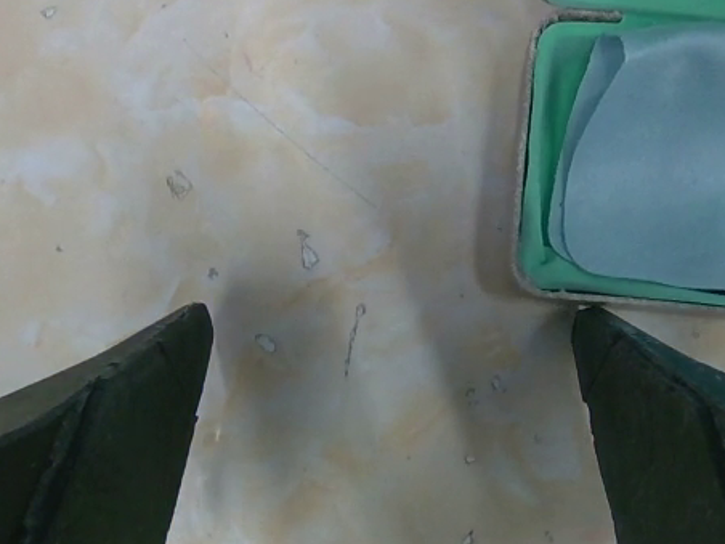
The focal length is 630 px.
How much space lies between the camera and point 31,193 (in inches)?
6.65

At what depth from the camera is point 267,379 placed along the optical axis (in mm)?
159

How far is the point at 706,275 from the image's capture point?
139mm

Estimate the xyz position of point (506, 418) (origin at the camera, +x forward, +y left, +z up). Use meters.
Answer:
(0.152, -0.035, -0.035)

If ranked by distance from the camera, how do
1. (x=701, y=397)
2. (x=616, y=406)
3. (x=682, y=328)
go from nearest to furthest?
(x=701, y=397) → (x=616, y=406) → (x=682, y=328)

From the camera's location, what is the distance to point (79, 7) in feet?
0.557

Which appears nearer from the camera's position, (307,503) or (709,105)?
(709,105)

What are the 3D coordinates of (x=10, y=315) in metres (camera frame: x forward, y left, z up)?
(0.168, 0.092, -0.011)

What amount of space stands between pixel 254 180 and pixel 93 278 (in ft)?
0.161

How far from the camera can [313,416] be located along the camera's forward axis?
15.7 centimetres

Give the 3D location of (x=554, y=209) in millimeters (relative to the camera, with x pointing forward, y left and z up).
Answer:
(141, -44, 14)

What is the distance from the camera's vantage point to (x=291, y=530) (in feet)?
0.514

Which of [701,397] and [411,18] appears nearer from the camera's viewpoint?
[701,397]

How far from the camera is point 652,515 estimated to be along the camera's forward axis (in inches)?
4.13

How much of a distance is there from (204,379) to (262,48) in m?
0.085

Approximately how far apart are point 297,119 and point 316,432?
7.9 cm

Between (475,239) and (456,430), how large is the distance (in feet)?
0.153

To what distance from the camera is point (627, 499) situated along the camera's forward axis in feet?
0.380

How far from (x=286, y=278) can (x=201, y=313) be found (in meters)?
0.023

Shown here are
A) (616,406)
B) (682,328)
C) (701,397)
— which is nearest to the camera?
(701,397)

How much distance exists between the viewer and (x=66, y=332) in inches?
6.53
